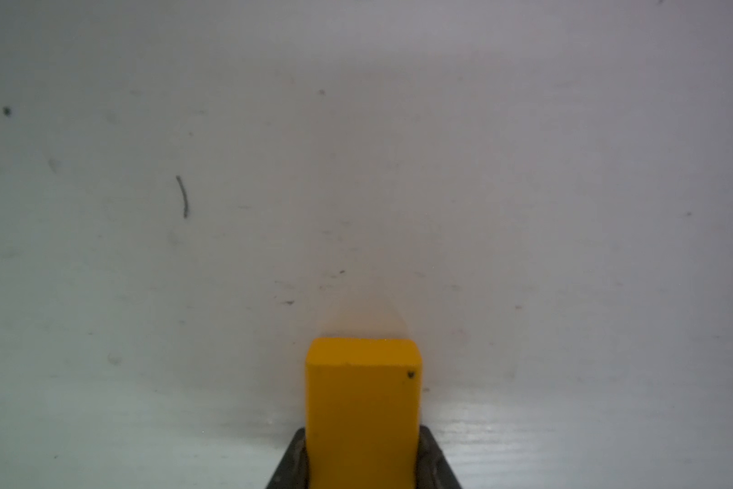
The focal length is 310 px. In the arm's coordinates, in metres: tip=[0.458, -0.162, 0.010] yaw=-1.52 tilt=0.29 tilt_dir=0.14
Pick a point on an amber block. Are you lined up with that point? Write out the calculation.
Amber block: at (363, 400)
Going straight down, the gripper lands at: (365, 442)
Offset right in the picture: about 0.000 m
Offset up in the picture: about 0.023 m
Picture right, in the arm's axes = (cos(yaw), sin(yaw)) = (cos(-1.52), sin(-1.52)) = (0.051, -0.999)
Picture up, in the arm's axes = (-sin(yaw), cos(yaw)) = (0.999, 0.051)
Move = offset right * picture right + offset up * picture up = 0.000 * (0.051, -0.999) + 0.023 * (0.999, 0.051) = (0.023, 0.001) m
New position = tip + move = (0.458, -0.162) + (0.023, 0.001) = (0.481, -0.161) m
Distance to move = sqrt(0.023^2 + 0.001^2) = 0.023 m
Lined up (within 0.02 m)? 0.023 >= 0.02, so no
